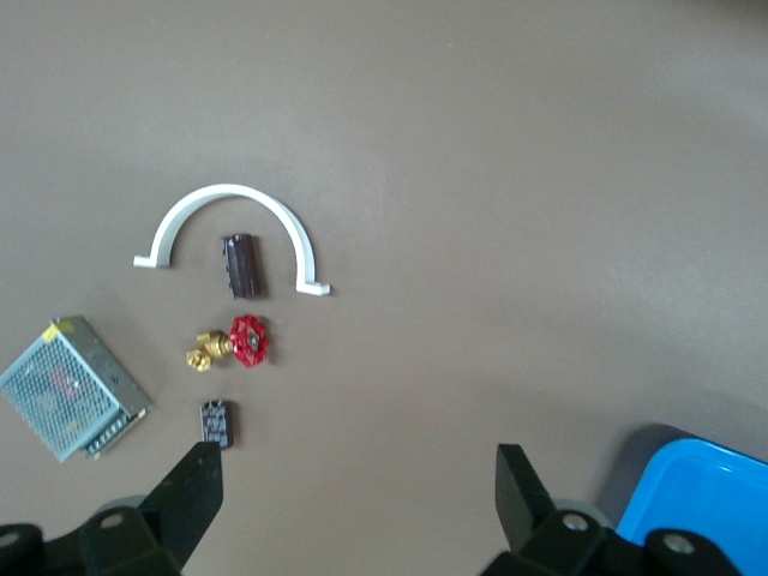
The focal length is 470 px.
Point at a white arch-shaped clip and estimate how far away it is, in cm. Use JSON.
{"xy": [227, 190], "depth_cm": 44.7}
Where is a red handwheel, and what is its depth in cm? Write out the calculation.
Position in the image: (234, 342)
Edges: (245, 316), (255, 364)
Span in pixels = √((255 − 245)² + (364 − 316)²) = 49 px
Actual span ≈ 4.8 cm
Depth = focal length × actual span / span in pixels = 470 × 4.8 / 49 = 46.0 cm
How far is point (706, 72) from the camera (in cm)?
40.1
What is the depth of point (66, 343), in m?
0.468
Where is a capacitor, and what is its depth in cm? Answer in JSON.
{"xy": [244, 265], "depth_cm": 44.9}
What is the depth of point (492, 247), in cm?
44.0
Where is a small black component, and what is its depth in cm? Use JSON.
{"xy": [219, 424], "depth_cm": 46.8}
